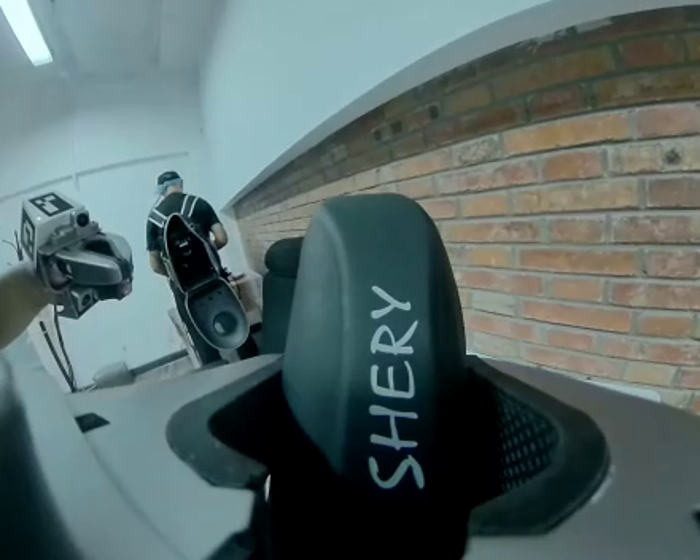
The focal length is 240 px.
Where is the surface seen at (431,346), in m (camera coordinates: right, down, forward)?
(0.026, 0.022, 0.074)

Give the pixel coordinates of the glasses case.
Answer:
(374,382)

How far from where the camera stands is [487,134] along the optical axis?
0.381m

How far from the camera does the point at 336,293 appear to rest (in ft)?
0.291

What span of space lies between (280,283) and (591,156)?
1.108 m

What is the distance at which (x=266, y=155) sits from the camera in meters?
0.925

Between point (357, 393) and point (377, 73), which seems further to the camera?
point (377, 73)

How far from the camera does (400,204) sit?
3.81 inches

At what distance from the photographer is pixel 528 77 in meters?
0.268

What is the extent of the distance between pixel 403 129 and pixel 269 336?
99.5cm

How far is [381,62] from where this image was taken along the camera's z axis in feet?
1.164

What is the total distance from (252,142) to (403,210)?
1.227 metres

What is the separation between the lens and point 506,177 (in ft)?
1.279

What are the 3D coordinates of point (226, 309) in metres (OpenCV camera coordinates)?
(-0.818, 0.210, 1.550)

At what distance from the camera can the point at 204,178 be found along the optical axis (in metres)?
2.354

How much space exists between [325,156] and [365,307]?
2.958 feet

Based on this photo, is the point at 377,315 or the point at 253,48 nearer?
the point at 377,315
